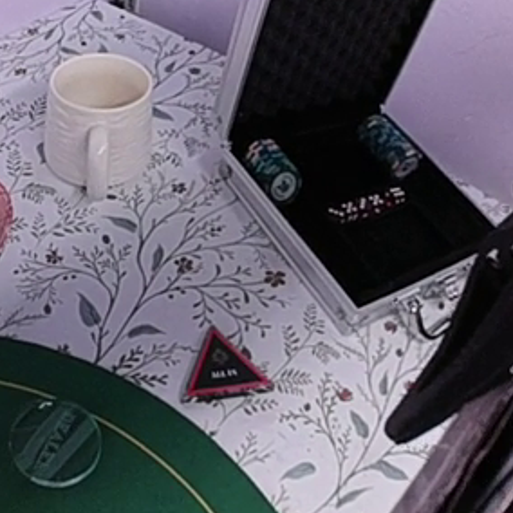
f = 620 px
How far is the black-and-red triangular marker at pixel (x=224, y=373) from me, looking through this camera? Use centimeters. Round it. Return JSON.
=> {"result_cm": 43}
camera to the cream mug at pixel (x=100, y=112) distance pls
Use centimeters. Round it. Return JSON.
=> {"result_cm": 48}
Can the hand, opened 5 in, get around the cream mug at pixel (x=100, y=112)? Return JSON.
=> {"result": true}
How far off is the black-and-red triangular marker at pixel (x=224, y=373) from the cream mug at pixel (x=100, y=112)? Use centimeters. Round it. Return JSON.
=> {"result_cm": 23}
